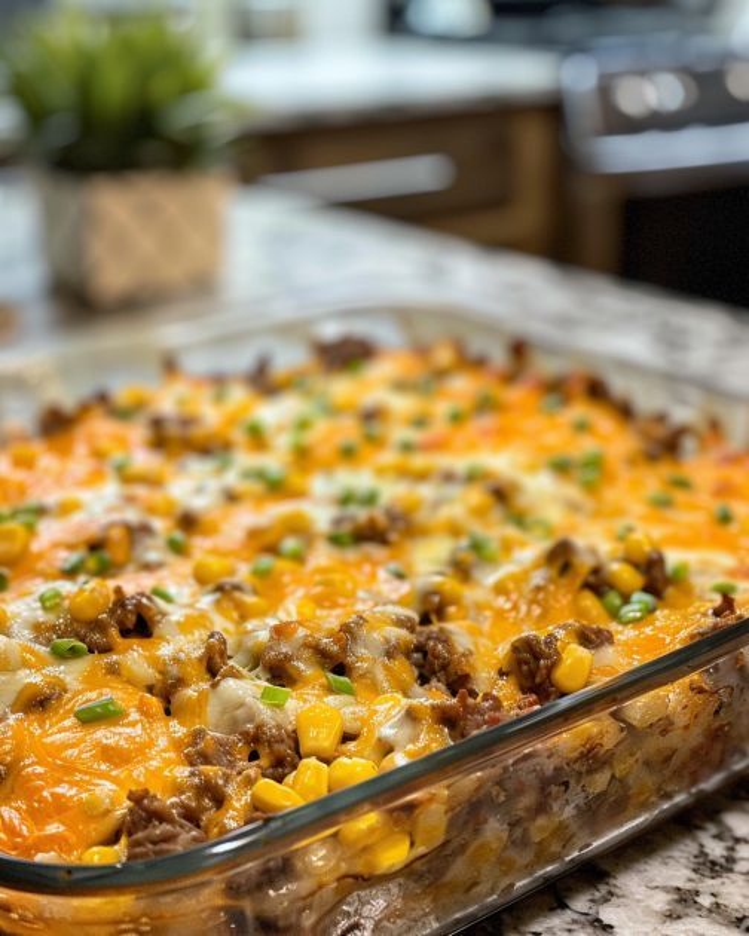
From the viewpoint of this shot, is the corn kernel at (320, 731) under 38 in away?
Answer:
yes
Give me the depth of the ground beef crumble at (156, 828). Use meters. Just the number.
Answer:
0.390
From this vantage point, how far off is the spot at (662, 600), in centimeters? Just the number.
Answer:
49.4
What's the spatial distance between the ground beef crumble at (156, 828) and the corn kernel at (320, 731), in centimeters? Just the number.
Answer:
4.6
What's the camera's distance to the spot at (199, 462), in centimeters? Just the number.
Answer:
61.4
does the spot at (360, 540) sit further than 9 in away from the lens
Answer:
yes
